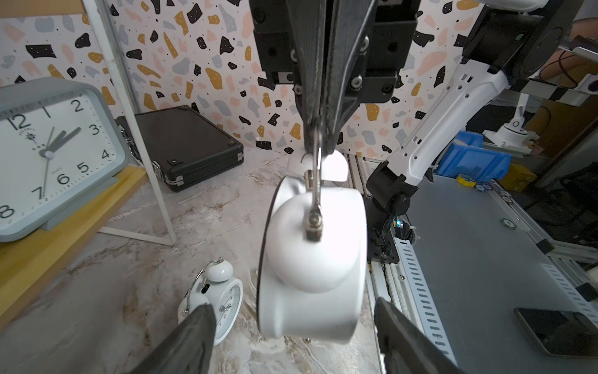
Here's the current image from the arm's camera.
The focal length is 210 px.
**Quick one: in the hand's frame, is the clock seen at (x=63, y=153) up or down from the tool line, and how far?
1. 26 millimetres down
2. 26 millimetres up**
2

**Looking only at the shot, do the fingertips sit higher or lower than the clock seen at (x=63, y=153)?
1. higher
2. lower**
2

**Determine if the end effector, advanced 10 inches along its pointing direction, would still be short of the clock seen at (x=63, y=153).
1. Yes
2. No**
2

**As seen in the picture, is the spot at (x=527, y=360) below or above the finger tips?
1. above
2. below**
2

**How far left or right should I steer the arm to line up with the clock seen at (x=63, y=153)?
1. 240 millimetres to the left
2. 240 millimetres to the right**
1

